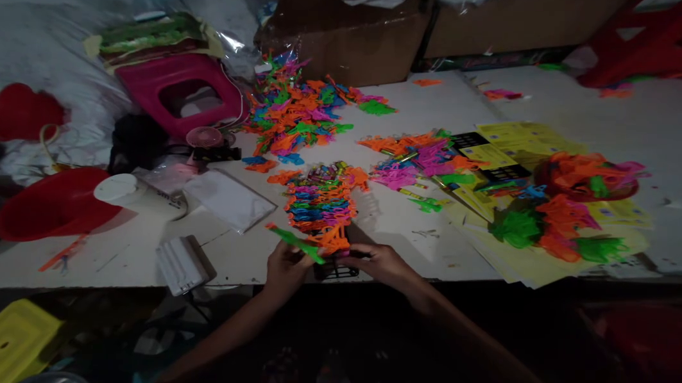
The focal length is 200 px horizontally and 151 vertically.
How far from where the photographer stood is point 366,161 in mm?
571

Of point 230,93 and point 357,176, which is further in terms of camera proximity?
point 230,93

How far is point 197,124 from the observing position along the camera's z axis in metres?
0.597

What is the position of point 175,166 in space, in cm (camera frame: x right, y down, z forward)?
(-44.8, -9.1, 49.4)

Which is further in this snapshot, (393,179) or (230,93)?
(230,93)

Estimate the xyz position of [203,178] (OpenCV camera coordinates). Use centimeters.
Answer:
(-38.1, -4.8, 51.5)

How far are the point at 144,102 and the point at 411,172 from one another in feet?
2.496

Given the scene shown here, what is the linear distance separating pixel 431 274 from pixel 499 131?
0.544 meters

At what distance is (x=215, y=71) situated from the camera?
537 mm

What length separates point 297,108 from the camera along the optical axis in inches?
24.48

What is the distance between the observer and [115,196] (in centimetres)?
32.0

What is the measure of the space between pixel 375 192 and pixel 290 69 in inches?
22.05

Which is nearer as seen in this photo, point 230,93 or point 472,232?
point 472,232

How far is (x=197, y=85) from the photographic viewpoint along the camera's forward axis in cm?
87.6

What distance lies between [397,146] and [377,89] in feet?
1.271

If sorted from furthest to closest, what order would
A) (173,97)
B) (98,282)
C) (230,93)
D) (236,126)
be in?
(173,97), (236,126), (230,93), (98,282)

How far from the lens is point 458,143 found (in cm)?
59.8

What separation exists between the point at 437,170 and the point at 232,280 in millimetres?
554

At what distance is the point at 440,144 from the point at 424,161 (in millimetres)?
59

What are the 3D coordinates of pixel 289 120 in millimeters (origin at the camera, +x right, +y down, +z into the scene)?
(-158, -283, 616)

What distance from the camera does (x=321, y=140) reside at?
2.034 feet

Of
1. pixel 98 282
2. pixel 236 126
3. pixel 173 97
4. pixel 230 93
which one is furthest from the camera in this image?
pixel 173 97

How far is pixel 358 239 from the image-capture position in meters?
0.431
